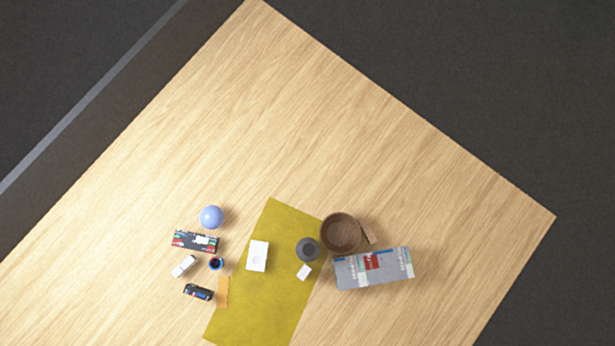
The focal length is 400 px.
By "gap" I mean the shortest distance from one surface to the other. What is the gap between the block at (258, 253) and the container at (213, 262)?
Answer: 6 cm
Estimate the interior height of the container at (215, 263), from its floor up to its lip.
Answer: 4 cm
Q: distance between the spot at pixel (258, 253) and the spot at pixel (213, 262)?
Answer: 12 cm
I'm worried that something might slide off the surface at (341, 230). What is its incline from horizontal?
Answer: 0 deg
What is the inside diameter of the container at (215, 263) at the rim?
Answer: 3 cm
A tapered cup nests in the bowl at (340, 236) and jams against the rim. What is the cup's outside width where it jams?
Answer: 10 cm
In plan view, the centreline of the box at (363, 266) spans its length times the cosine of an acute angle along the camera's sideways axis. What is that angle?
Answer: 10 deg
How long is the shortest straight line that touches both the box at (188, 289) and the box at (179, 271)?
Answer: 3 cm
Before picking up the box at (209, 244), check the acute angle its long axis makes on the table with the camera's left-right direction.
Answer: 11 deg
